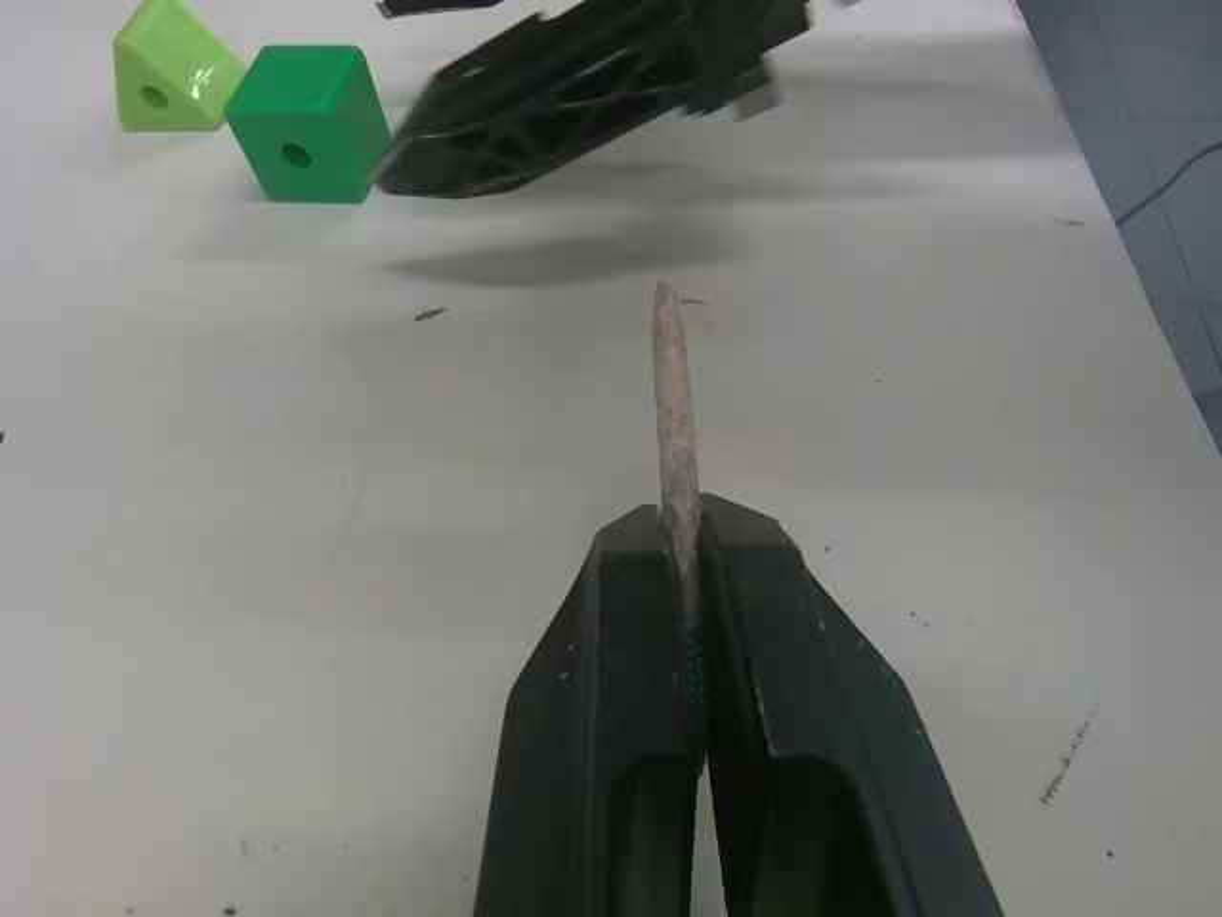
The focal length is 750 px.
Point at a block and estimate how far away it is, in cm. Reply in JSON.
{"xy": [308, 119], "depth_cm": 18.2}
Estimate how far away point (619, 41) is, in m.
0.140
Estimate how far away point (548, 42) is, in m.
0.143
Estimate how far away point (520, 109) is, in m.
0.149
